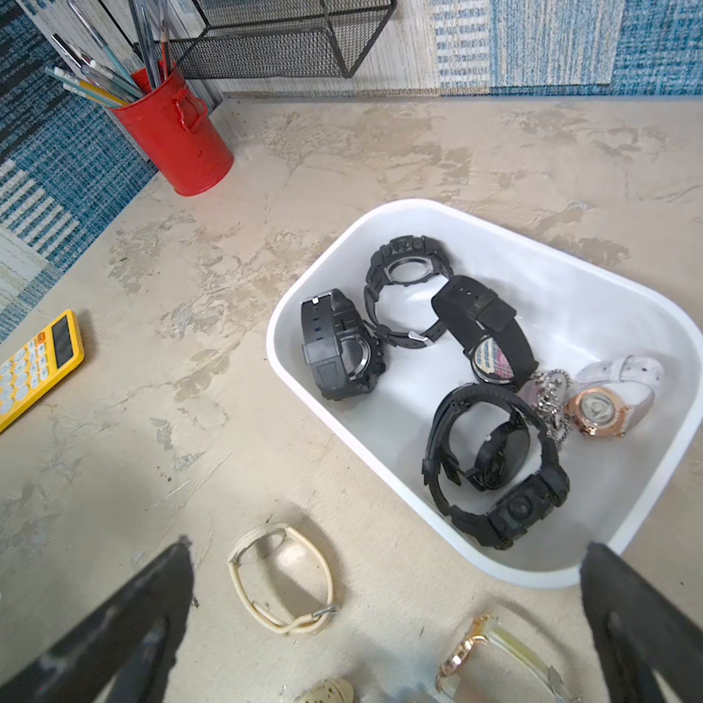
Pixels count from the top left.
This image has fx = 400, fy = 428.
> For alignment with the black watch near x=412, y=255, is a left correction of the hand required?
nope
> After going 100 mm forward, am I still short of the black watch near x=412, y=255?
yep
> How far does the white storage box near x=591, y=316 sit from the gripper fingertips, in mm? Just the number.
218
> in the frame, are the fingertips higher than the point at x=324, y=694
yep
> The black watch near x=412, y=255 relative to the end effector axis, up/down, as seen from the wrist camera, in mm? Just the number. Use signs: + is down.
-11
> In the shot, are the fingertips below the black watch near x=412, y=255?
yep
